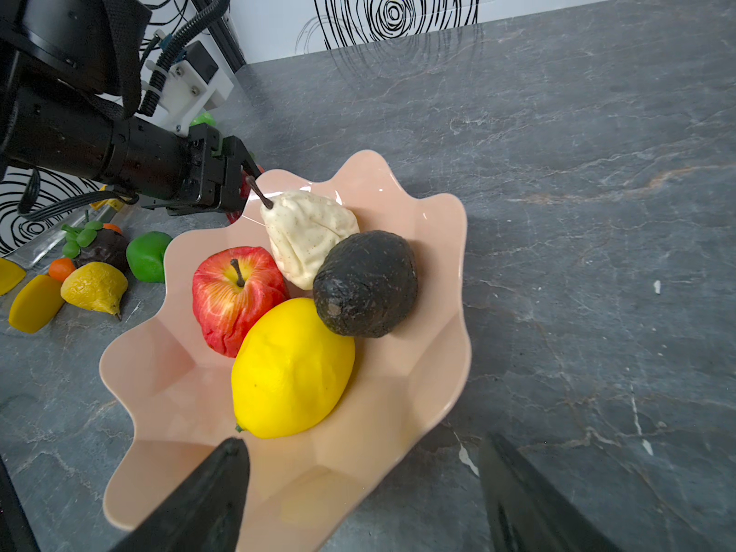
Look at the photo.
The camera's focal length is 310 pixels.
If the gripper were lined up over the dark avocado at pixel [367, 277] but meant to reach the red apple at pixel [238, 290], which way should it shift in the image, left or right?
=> left
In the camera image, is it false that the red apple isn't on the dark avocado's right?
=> no
